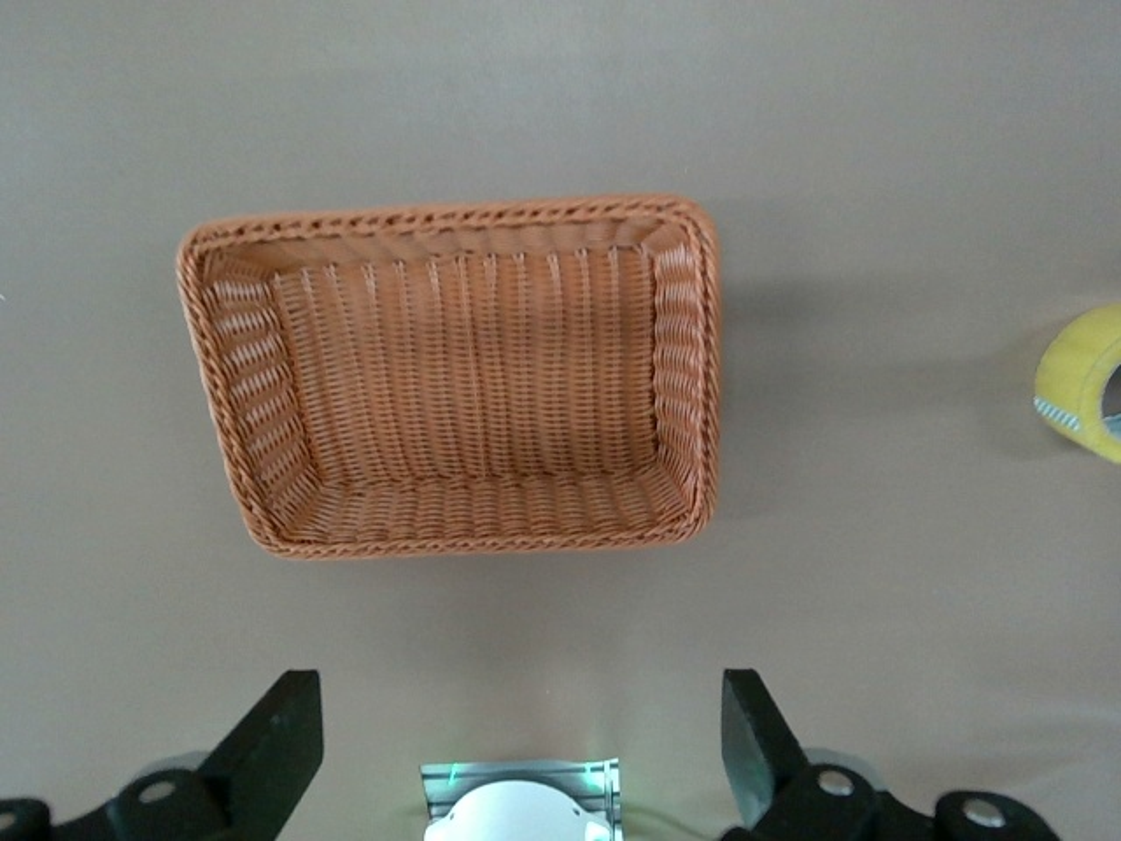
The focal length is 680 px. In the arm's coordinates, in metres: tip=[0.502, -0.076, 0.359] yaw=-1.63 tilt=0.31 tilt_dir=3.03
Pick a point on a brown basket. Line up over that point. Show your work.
Brown basket: at (438, 377)
Going straight down, the gripper lands at: (558, 322)
Gap right in the picture ≈ -0.091 m
Gap up in the picture ≈ -0.040 m
Picture right, in the arm's axes = (cos(yaw), sin(yaw)) = (cos(-1.63), sin(-1.63)) = (-0.059, -0.998)
Picture up, in the arm's axes = (-sin(yaw), cos(yaw)) = (0.998, -0.059)
Move = gap right * picture right + gap up * picture up = -0.091 * (-0.059, -0.998) + (-0.040) * (0.998, -0.059) = (-0.035, 0.093) m
New position = tip + move = (0.502, -0.076) + (-0.035, 0.093) = (0.467, 0.017) m
Length of the move = sqrt((-0.035)^2 + 0.093^2) = 0.099 m
Lined up before the move (within 0.02 m)? 0.099 >= 0.02, so no
